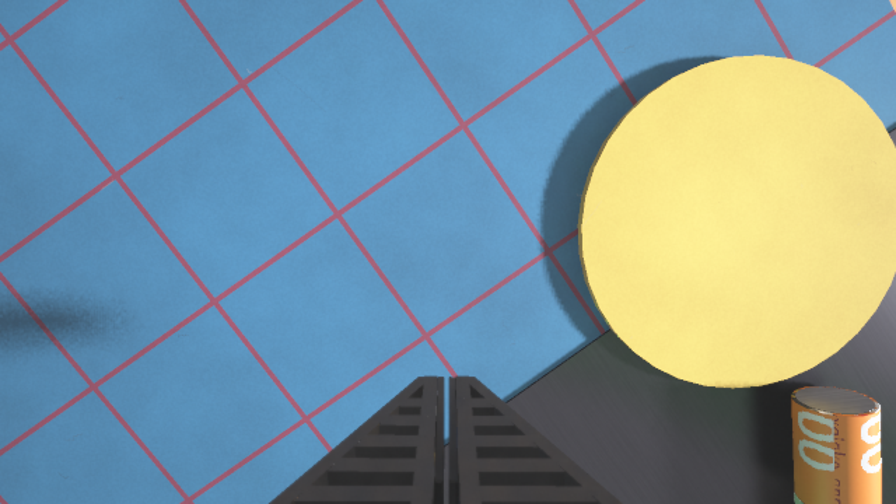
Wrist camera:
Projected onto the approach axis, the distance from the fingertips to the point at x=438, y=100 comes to 5.8 cm.
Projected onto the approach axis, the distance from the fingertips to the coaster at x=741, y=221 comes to 5.0 cm.
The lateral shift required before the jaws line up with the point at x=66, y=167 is 10.9 cm to the left.
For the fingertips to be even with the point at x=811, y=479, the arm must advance 2.6 cm.
